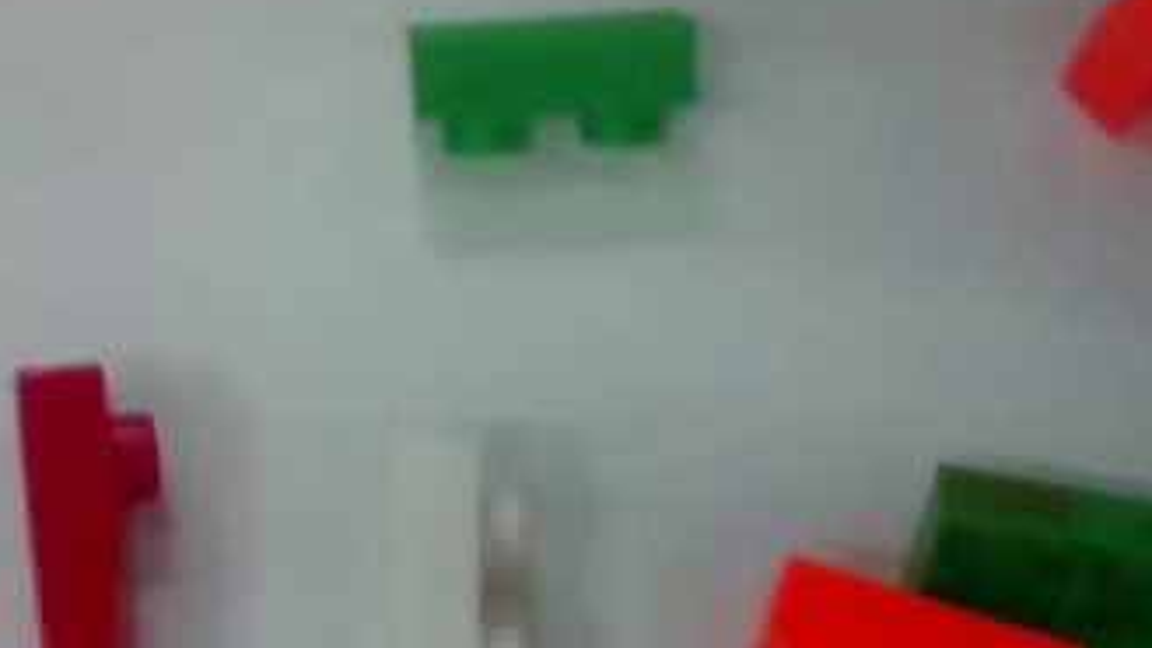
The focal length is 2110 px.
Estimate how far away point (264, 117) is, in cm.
24.9
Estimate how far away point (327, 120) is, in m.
0.25
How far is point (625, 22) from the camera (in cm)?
24.1
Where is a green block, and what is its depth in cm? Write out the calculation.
Location: (1132, 576)
Endpoints: (1065, 636), (1089, 491)
Span in the image = sqrt((1089 - 1065)^2 + (636 - 491)^2) = 147 px
Real span ≈ 1.6 cm
Depth = focal length * real span / span in the image = 2110 * 1.6 / 147 = 23.0 cm
